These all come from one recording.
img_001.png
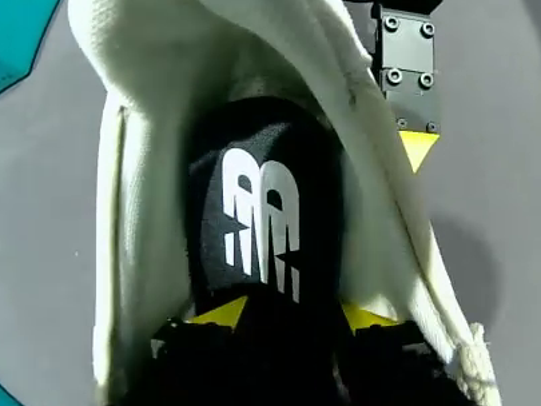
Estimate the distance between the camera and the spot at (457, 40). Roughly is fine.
around 0.13 metres

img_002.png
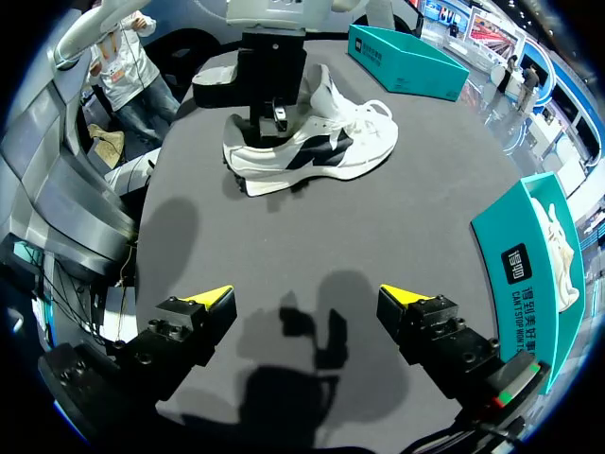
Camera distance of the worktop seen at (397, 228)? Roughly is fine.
around 0.28 metres

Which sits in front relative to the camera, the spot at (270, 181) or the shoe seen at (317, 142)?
the shoe seen at (317, 142)

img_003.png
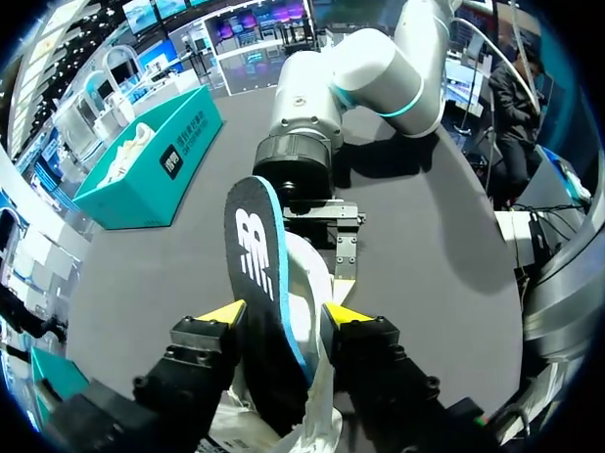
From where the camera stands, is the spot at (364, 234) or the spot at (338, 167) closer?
the spot at (364, 234)

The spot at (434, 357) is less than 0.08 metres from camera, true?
no

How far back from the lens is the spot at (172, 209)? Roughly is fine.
around 0.35 metres

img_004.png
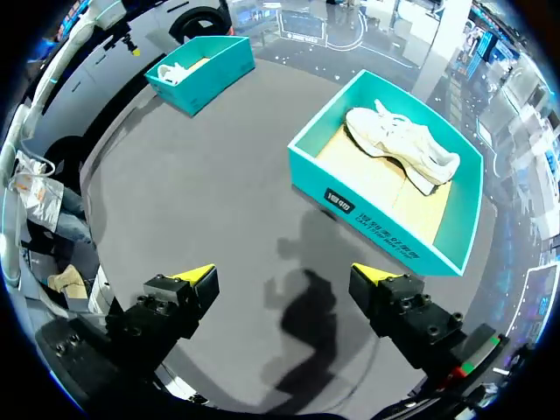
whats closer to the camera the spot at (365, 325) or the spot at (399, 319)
the spot at (399, 319)

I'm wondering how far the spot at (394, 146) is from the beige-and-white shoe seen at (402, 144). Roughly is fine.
around 0.02 metres

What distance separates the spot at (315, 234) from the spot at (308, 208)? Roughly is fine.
around 0.06 metres

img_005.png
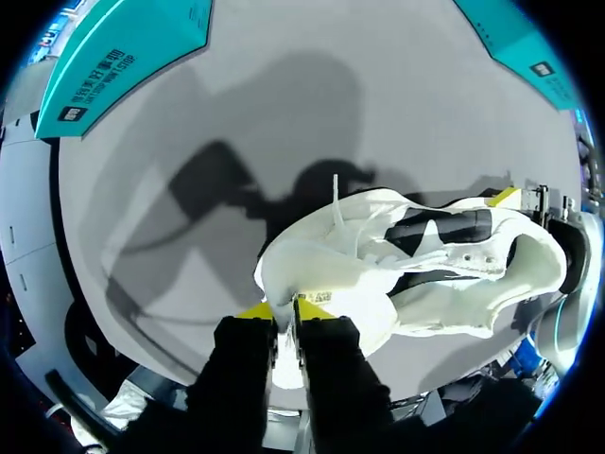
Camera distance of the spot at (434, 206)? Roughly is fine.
around 0.17 metres

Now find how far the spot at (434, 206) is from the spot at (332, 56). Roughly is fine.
around 0.18 metres

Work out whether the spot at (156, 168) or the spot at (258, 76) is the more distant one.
the spot at (156, 168)

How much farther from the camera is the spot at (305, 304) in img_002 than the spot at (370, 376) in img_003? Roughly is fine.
0.18 metres

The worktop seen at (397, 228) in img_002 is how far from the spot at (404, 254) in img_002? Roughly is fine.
around 0.04 metres

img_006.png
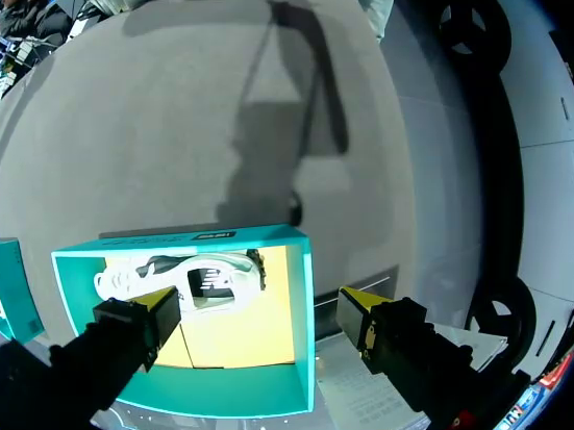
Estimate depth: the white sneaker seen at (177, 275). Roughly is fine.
around 0.25 metres

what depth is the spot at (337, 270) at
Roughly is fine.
around 0.39 metres

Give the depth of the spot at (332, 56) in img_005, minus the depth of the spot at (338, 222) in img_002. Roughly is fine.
-0.14 metres

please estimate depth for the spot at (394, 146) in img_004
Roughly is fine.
around 0.32 metres

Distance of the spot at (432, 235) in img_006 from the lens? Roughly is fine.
around 0.42 metres

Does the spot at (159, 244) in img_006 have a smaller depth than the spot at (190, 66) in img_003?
yes

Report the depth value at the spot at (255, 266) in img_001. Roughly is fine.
around 0.10 metres

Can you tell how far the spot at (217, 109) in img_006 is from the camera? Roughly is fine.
around 0.34 metres

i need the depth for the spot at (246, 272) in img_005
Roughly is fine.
around 0.21 metres

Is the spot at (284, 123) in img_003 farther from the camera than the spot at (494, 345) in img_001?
yes

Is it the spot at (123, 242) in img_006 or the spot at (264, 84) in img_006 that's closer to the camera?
the spot at (123, 242) in img_006

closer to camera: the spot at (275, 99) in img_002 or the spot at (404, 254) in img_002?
the spot at (275, 99) in img_002

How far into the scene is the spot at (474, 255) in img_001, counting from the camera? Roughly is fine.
around 0.13 metres

